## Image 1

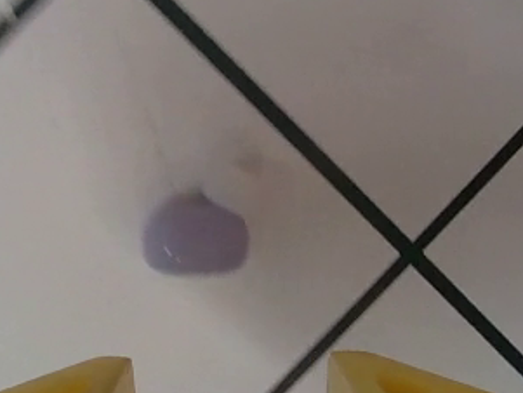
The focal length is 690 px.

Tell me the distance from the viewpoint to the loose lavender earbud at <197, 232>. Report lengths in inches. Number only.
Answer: 5.7
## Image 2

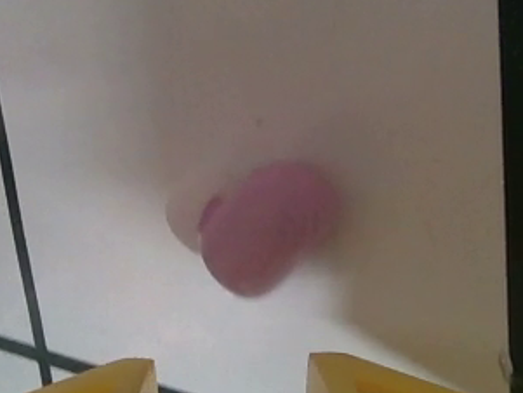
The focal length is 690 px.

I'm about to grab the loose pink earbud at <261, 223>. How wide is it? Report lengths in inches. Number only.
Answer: 0.6
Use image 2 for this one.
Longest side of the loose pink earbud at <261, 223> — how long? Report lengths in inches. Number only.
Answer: 0.9
